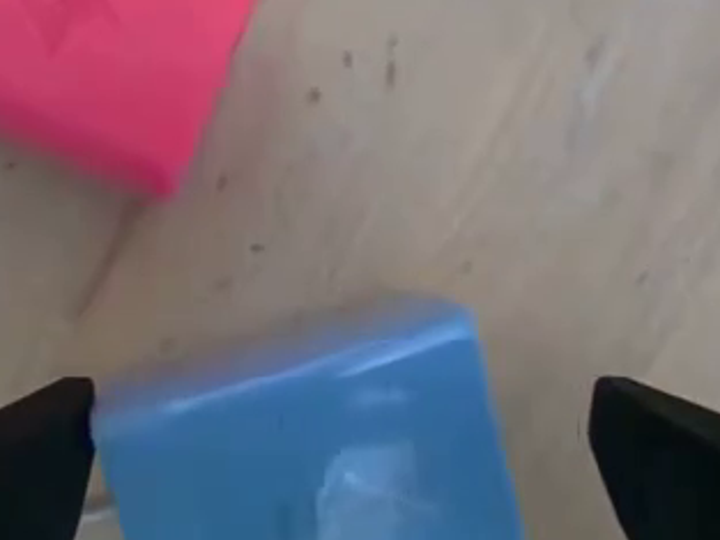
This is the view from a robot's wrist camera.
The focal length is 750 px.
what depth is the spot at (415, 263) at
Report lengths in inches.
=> 5
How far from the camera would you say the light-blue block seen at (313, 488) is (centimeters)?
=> 10
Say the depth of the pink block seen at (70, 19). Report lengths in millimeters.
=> 82
